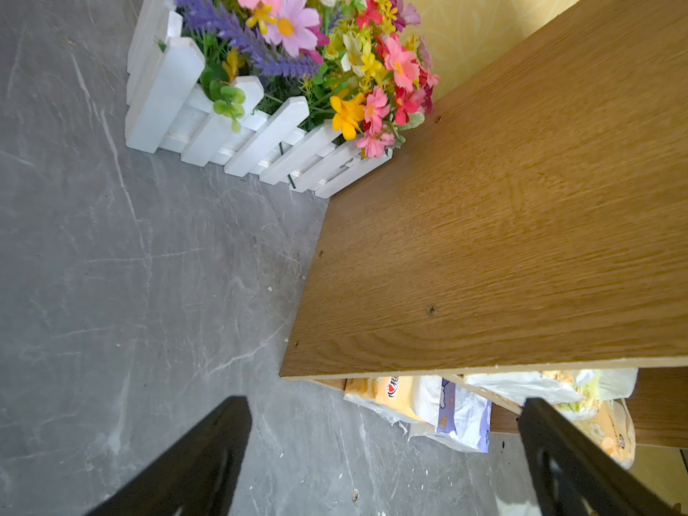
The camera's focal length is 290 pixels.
Q: lateral offset of the flower planter at pixel [173, 121] from the end effector's fingertips.
A: left by 5.9 in B: right by 5.9 in
A
if the hand moves 8.7 in straight ahead, does it still fall short of the flower planter at pixel [173, 121]
A: Yes B: No
B
